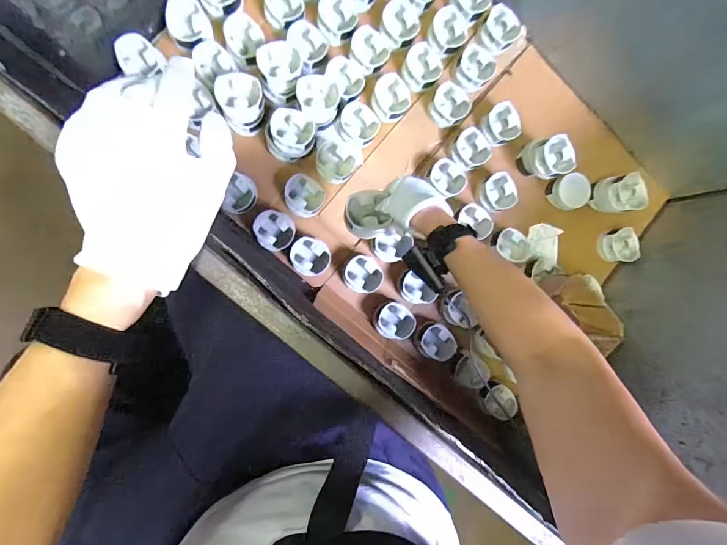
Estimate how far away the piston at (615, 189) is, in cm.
78.6
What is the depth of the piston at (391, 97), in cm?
74.1
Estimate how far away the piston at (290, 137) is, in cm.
68.0
